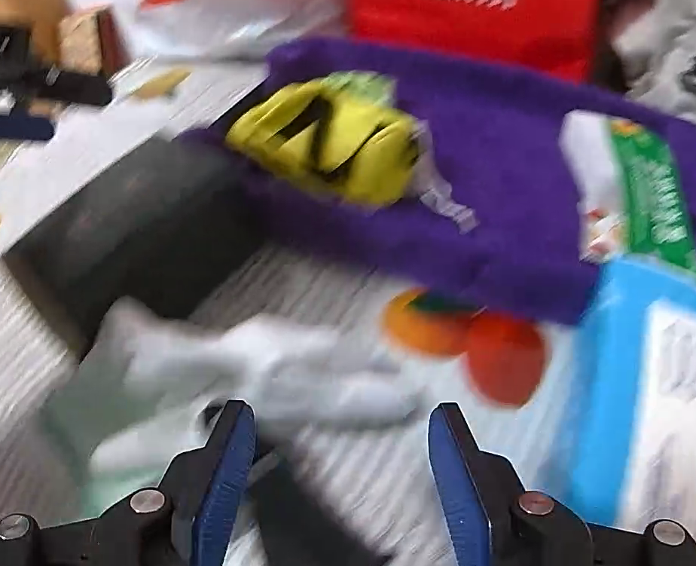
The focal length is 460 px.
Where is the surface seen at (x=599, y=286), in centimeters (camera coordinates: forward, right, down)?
(18.2, 11.0, 0.1)

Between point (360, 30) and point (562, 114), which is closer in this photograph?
point (562, 114)

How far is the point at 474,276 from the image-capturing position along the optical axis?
0.212 m

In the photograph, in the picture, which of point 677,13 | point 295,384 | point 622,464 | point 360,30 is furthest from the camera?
point 360,30

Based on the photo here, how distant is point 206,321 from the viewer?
23.4cm

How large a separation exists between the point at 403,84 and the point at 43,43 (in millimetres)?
812

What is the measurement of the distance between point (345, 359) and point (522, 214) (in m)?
0.145

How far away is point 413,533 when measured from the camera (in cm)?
16.3

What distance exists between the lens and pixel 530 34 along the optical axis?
0.319m

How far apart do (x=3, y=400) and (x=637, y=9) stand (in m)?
0.543

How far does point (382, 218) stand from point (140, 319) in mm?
119

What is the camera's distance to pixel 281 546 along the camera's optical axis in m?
0.159

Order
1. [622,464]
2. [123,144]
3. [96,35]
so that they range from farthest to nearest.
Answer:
[96,35] → [123,144] → [622,464]

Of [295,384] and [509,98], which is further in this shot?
[509,98]

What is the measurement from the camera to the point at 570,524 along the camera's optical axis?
6.6 centimetres

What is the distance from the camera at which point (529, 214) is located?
0.259 meters

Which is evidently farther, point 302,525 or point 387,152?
point 387,152

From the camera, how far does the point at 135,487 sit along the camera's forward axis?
17.6cm

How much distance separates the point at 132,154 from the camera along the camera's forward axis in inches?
9.11

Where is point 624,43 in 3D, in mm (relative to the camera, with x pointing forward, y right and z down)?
(298, 230, -201)

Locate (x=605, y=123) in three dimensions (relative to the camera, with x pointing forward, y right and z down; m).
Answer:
(0.265, 0.173, -0.108)

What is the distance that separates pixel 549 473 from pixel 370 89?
27.2 cm

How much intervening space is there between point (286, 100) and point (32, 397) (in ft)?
0.764
